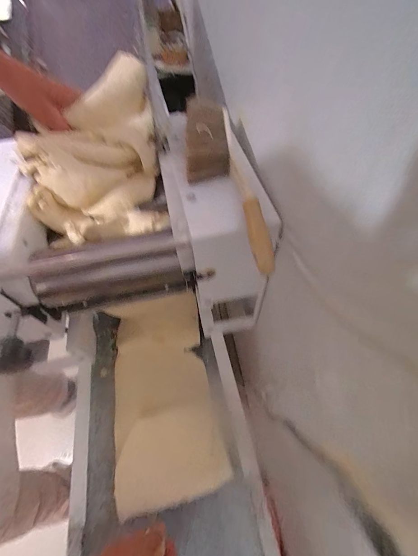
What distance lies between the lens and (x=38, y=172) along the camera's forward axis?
421 mm

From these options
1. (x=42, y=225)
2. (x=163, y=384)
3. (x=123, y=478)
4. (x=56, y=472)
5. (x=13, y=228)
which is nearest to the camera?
(x=13, y=228)

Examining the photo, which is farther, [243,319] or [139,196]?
[243,319]

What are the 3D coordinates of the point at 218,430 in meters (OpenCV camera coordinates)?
(0.020, 0.329, 0.551)

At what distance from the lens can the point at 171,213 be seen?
0.39m

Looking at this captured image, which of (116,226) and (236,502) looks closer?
(116,226)

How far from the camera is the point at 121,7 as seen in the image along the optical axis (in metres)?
0.62

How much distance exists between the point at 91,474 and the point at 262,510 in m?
0.36

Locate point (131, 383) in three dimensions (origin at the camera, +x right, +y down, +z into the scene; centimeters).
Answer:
(-18.4, 24.9, 60.6)

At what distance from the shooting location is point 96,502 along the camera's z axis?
1.744ft

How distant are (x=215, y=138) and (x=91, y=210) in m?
0.24

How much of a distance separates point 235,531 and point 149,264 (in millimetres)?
539

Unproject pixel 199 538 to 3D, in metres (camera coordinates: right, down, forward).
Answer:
(-0.018, 0.501, 0.492)

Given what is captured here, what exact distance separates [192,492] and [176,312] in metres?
0.38

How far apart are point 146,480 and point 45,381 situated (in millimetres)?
583

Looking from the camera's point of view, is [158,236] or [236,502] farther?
[236,502]

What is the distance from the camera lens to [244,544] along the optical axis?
48.2 centimetres

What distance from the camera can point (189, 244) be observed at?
14.05 inches

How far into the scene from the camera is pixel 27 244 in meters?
0.38

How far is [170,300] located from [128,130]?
0.41 metres

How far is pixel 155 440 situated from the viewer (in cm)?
53.7

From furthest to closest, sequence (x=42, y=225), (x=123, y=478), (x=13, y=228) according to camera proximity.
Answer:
1. (x=123, y=478)
2. (x=42, y=225)
3. (x=13, y=228)

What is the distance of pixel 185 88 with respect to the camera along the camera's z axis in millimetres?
1028
